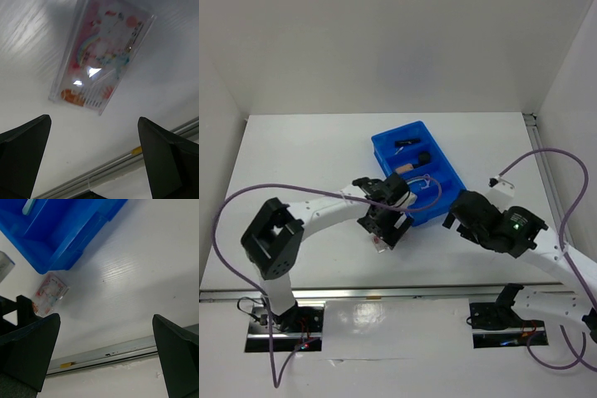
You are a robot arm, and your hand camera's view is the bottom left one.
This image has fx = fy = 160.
How far is the tray at (x=71, y=232) from where the picture was taken?
A: 15.8 centimetres
B: 25.3 centimetres
-> B: 25.3 centimetres
What's farther from the viewpoint: the point at (x=192, y=349) or the metal rail at (x=141, y=343)?
A: the point at (x=192, y=349)
B: the metal rail at (x=141, y=343)
-> B: the metal rail at (x=141, y=343)
Quick one: depth of the point at (x=158, y=375)?
A: 65.0 centimetres
B: 32.3 centimetres
C: 16.1 centimetres
-> B: 32.3 centimetres
Tell me which of the point at (x=152, y=297) and the point at (x=102, y=363) is more distant from the lens.
A: the point at (x=102, y=363)
B: the point at (x=152, y=297)
-> A: the point at (x=102, y=363)
What's the camera's distance to the point at (x=59, y=354)?
A: 20.7 centimetres
B: 41.1 centimetres
C: 81.7 centimetres
D: 162.3 centimetres
-> B: 41.1 centimetres
How far away does the point at (x=147, y=244) sit from the point where this was shot?
A: 29.2 centimetres
B: 18.5 centimetres
C: 7.5 centimetres
D: 11.8 centimetres
-> A: 29.2 centimetres
I want to know how far the point at (x=18, y=214) is from the camera.
A: 7.7 centimetres
B: 16.5 centimetres
C: 35.3 centimetres
-> C: 35.3 centimetres
